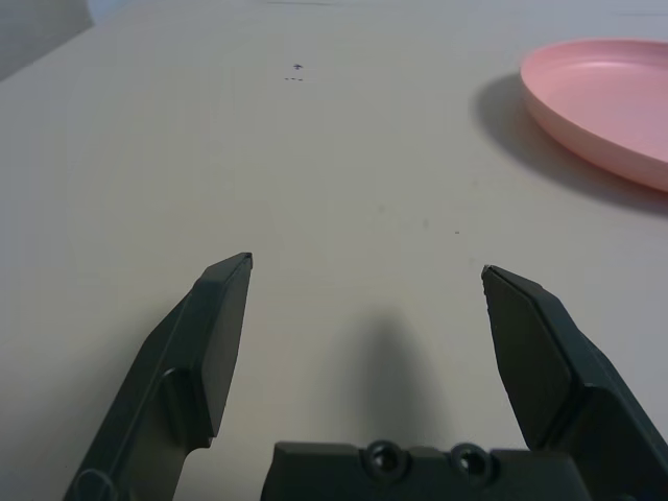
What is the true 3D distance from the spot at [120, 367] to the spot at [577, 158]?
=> about 0.260 m
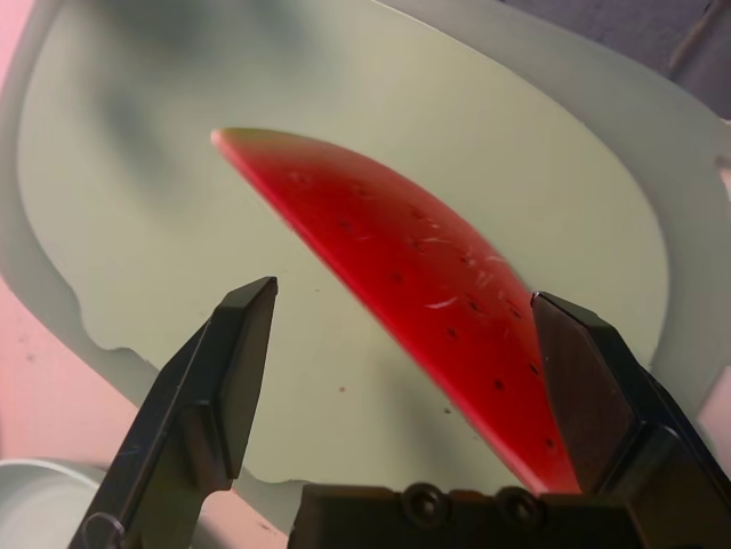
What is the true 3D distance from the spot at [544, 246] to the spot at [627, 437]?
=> about 0.081 m
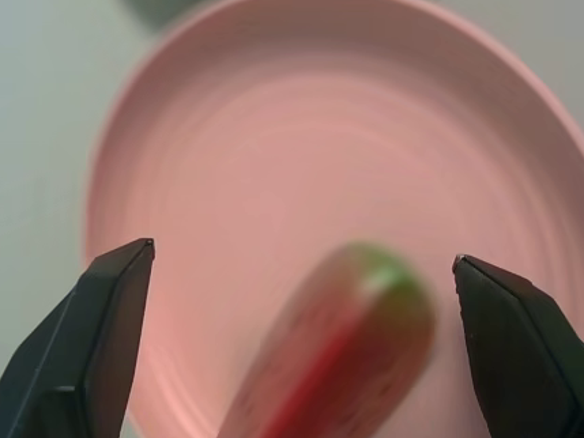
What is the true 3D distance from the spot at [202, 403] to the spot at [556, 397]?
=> about 0.166 m
